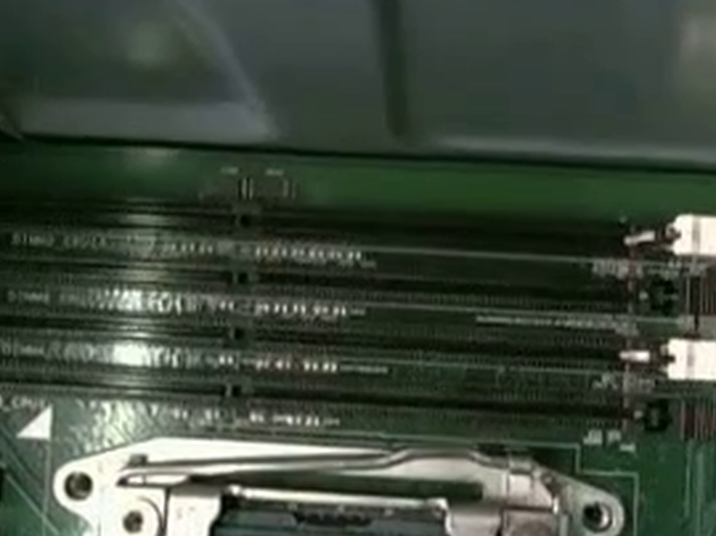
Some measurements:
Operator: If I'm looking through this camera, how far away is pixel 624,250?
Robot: I'd say 0.187 metres.
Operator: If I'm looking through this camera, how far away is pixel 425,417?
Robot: I'd say 0.190 metres.
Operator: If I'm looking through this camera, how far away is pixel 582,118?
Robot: I'd say 0.159 metres.
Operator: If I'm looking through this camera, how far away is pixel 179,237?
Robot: I'd say 0.195 metres.
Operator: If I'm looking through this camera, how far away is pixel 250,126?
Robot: I'd say 0.188 metres.
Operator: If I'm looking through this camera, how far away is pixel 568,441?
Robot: I'd say 0.188 metres.
